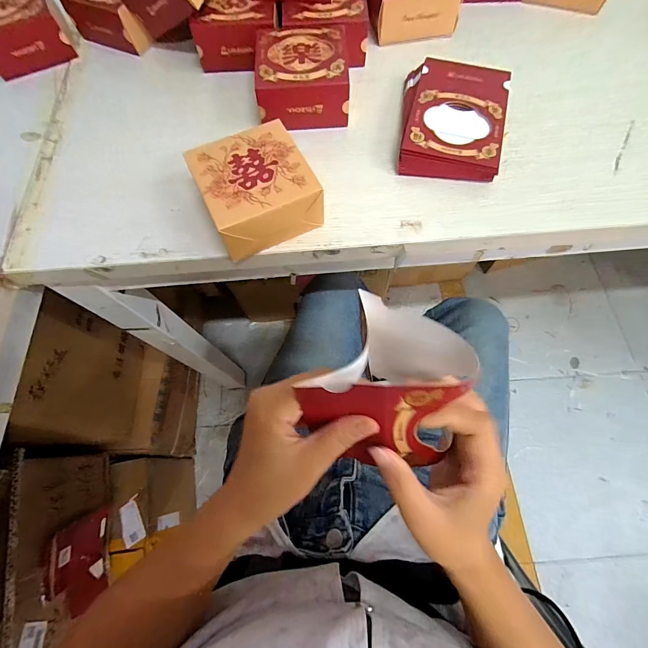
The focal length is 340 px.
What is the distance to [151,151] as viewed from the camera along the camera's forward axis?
1.262 ft

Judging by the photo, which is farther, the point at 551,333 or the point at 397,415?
the point at 551,333

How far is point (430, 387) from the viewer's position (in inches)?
7.16

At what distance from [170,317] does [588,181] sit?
59.5 centimetres

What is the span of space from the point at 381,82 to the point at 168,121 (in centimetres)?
26.8

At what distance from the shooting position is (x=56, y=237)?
36.0 cm

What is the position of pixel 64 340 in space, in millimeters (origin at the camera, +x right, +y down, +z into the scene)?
(-424, 27, 552)

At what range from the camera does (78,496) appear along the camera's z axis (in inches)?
23.86

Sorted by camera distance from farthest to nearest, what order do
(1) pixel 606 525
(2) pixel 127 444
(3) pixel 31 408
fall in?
1. (1) pixel 606 525
2. (2) pixel 127 444
3. (3) pixel 31 408

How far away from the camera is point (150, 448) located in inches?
28.57

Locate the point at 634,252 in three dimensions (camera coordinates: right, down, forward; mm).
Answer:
(1014, -232, 1106)

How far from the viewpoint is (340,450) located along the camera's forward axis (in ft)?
0.687

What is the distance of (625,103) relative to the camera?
400mm

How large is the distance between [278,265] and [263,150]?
0.119m

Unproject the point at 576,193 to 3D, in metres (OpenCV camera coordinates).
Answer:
(0.266, -0.138, 0.357)

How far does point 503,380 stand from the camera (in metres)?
0.486

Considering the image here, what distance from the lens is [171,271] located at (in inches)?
14.08

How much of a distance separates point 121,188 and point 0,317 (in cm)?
17.7

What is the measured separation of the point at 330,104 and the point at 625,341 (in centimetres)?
114.6

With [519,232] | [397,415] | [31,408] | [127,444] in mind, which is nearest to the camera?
[397,415]

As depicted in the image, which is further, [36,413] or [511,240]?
[36,413]

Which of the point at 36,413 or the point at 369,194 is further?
the point at 36,413

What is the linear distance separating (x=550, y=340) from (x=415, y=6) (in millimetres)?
953
